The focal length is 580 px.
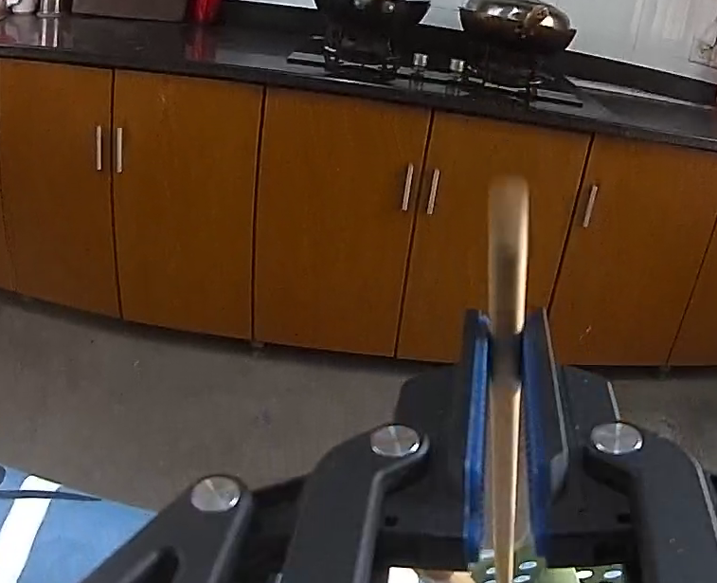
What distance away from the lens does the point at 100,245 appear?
1.412m

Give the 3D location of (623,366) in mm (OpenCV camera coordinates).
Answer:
(792, 251, 1642)

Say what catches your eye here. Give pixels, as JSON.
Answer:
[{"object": "wooden chopstick", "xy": [508, 288]}]

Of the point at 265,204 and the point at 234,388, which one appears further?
the point at 234,388

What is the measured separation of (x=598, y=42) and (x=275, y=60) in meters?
1.037

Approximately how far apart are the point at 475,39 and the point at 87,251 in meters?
1.158

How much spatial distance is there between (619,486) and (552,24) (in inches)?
56.81

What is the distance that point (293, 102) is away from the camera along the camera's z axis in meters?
1.209

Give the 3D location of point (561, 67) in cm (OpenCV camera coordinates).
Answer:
(62.2, -69.7, 164.2)

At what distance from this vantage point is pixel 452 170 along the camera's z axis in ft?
4.152

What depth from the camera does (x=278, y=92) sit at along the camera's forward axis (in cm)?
120.0

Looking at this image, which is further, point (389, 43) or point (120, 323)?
point (120, 323)

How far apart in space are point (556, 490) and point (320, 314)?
4.614 ft

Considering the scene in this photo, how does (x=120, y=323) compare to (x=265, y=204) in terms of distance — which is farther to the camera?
(x=120, y=323)

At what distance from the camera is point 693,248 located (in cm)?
133.6

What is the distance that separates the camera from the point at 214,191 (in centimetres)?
132.1

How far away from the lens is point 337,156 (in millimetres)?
1266

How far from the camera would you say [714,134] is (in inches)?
49.43
